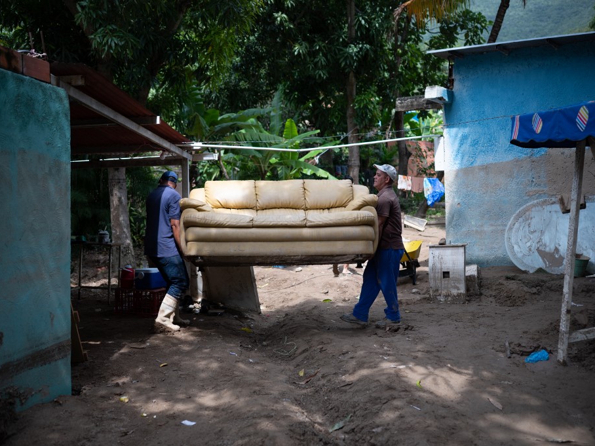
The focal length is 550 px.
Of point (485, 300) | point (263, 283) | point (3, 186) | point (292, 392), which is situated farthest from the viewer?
point (263, 283)

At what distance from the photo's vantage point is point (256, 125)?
50.9 ft

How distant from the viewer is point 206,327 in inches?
277

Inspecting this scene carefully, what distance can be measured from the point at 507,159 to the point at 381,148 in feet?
40.5

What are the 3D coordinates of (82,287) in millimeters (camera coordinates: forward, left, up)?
(9503, 3695, -1117)

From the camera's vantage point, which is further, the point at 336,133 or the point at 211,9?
the point at 336,133

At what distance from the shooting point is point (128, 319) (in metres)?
7.32

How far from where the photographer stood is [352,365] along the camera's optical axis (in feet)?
17.4

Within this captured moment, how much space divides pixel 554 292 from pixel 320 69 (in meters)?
9.10

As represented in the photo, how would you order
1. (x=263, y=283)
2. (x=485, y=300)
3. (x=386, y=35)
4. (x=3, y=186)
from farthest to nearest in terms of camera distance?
(x=386, y=35) → (x=263, y=283) → (x=485, y=300) → (x=3, y=186)

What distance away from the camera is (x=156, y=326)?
6446 millimetres

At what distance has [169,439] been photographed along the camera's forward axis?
3.83 metres

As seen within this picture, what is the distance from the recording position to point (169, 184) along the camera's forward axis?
691 cm

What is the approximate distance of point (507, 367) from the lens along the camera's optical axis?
5065 mm

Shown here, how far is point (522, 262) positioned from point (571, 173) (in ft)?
5.55

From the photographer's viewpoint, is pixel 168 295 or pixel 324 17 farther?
pixel 324 17

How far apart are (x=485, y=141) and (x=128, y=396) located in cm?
766

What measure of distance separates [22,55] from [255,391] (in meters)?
3.21

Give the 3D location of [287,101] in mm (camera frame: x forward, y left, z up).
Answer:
(16622, 287, 3689)

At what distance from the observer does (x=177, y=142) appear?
8.13 metres

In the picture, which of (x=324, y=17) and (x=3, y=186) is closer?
(x=3, y=186)

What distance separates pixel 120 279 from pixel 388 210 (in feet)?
12.8

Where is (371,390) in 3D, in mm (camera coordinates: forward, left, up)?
(4540, -621, -1399)
